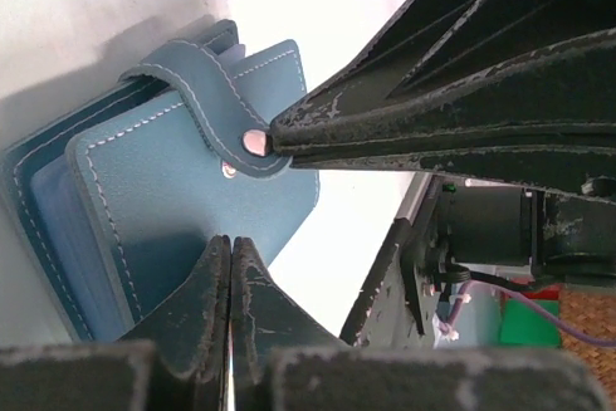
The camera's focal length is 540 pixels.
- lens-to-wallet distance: 121 mm
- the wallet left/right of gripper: Left
